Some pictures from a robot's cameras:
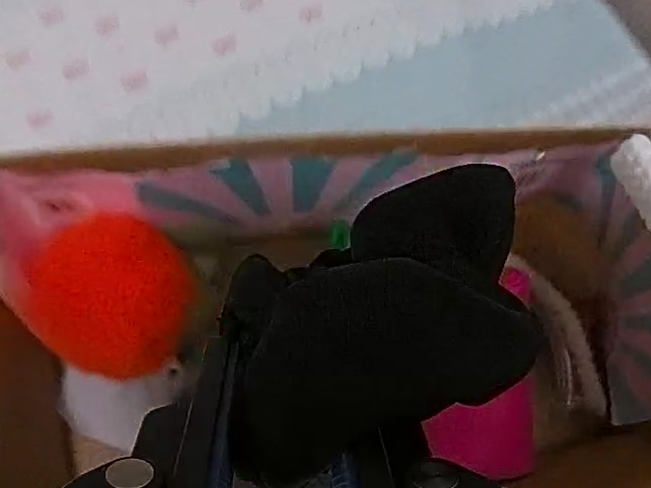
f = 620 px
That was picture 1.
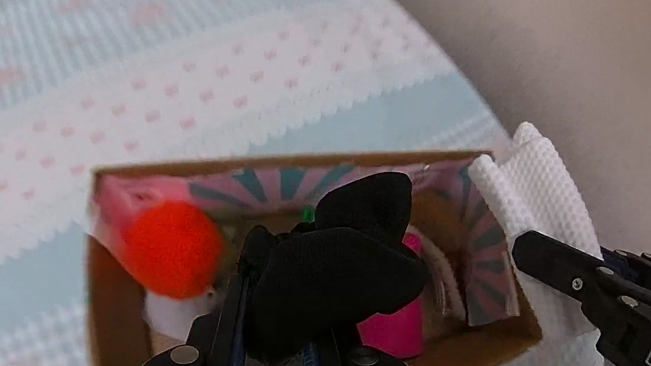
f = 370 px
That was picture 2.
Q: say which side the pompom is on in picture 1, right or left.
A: Left.
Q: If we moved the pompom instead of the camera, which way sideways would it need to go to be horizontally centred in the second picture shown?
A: Right.
